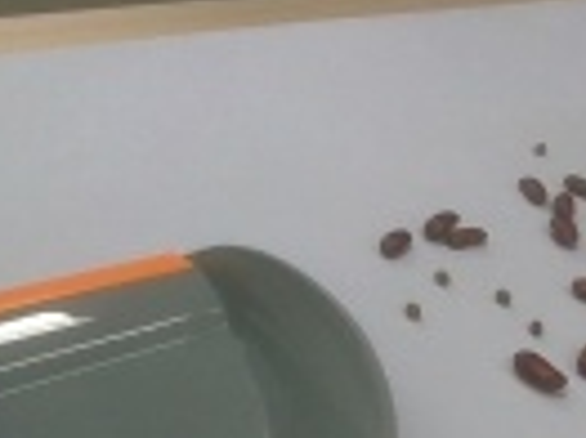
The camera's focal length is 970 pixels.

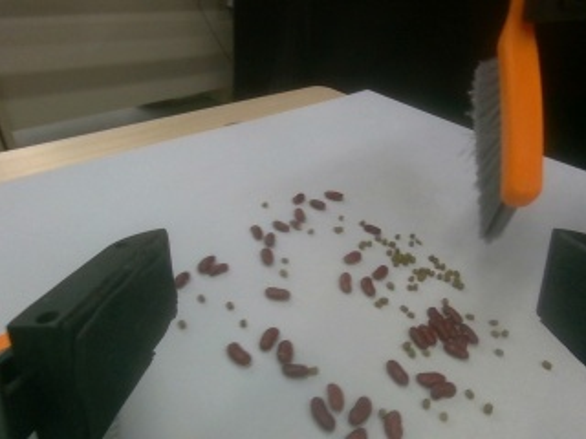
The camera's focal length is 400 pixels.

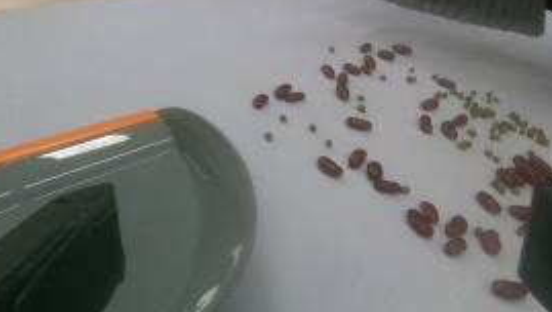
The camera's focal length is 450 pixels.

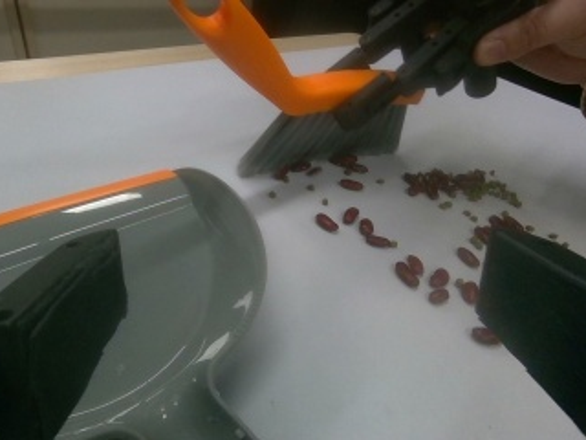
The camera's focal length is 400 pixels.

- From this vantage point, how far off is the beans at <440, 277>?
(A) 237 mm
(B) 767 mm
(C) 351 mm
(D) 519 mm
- A
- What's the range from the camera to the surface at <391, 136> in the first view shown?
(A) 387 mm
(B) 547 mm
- A
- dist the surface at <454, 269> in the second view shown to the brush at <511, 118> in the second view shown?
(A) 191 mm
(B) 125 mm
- B
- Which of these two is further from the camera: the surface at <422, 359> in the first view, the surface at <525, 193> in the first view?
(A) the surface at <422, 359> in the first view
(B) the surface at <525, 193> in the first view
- B
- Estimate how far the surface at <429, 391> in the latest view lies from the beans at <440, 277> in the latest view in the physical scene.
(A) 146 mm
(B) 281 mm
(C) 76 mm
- C
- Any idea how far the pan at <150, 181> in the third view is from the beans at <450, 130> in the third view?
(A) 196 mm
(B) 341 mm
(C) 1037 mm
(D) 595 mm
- A
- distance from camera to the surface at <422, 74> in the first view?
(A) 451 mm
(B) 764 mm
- A
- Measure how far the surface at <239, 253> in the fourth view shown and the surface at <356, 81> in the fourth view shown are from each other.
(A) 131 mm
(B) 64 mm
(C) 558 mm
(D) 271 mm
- A
